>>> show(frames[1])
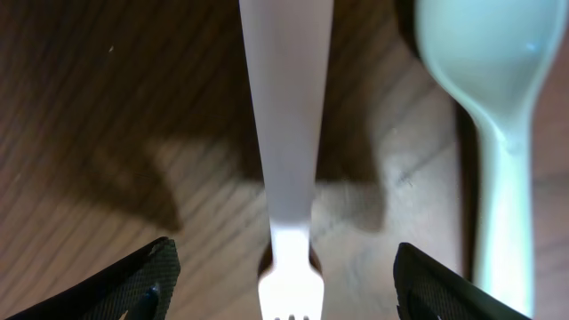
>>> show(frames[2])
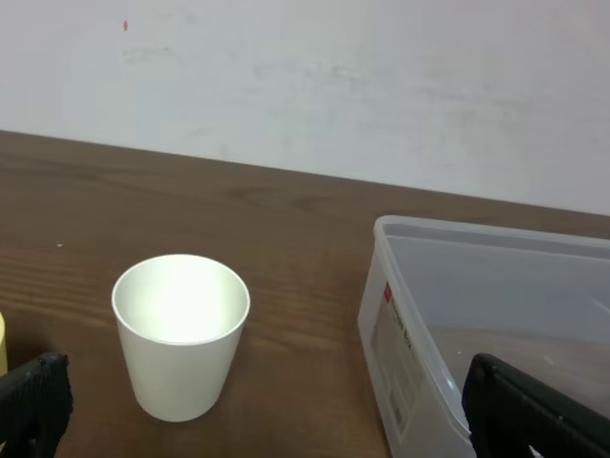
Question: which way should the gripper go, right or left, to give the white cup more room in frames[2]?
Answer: Right.

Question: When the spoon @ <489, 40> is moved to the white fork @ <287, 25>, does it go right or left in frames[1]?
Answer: Left.

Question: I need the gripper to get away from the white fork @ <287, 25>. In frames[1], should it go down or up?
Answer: Down.

